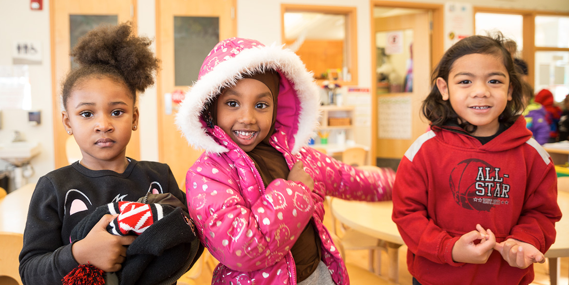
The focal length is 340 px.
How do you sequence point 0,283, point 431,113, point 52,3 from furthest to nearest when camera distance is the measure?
point 52,3 > point 0,283 > point 431,113

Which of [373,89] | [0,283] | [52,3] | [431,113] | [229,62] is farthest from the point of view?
[373,89]

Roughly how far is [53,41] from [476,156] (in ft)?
15.2

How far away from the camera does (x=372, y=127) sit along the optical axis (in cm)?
495

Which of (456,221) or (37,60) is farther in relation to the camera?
(37,60)

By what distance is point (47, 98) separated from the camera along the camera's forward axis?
4054mm

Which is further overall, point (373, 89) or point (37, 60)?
point (373, 89)

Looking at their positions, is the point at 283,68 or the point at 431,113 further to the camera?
the point at 431,113

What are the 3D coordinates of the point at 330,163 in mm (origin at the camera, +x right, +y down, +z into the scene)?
(146, 67, 1071)

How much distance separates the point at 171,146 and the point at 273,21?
2.12 m

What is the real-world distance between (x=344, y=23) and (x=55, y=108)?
13.0 ft

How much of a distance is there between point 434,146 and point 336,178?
1.01 ft

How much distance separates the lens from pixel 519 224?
97cm

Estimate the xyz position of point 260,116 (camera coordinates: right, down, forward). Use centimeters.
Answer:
(-6, -7, 89)

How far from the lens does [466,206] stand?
0.98 m

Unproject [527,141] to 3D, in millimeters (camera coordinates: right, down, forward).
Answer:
(716, -4, 1000)

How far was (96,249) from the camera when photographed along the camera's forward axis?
0.71m

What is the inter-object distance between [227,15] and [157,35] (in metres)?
0.92

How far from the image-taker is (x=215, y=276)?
92 centimetres

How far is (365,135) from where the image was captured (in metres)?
4.95

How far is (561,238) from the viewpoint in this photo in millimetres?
1244

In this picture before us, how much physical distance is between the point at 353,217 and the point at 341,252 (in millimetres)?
188

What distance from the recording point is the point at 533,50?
222 inches
